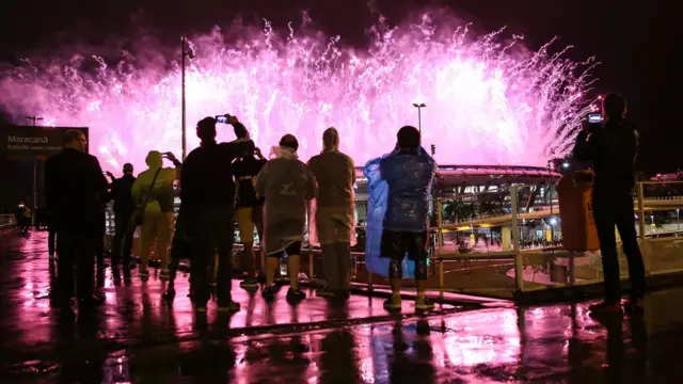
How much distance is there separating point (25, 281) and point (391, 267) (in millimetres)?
5859

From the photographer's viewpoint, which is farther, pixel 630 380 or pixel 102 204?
pixel 102 204

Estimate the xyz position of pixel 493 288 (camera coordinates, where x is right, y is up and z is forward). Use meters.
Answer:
(1.79, -1.14, 7.64)

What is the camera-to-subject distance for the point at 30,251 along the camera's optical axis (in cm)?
1728

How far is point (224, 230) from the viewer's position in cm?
617

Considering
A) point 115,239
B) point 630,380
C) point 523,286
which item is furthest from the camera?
point 115,239

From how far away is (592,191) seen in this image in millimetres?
6191

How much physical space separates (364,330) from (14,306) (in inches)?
151

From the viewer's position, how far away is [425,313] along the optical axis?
6.20 m

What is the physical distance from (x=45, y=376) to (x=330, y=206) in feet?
12.1

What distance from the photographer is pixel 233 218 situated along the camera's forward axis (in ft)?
20.6

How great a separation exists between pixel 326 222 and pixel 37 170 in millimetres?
71819

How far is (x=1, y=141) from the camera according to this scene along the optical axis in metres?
30.6

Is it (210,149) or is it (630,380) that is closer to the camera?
(630,380)

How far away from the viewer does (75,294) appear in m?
7.52

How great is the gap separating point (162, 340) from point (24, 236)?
28983mm

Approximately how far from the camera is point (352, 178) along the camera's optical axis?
729 centimetres

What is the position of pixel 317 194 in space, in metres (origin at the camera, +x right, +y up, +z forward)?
(-0.26, -0.03, 6.96)

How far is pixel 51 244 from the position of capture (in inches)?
502

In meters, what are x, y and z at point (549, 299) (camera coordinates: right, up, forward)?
(2.28, -1.18, 7.12)

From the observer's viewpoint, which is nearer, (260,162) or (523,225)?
(260,162)

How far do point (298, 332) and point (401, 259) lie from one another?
147cm

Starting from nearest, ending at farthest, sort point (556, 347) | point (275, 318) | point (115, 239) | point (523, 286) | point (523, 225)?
point (556, 347), point (275, 318), point (523, 286), point (115, 239), point (523, 225)
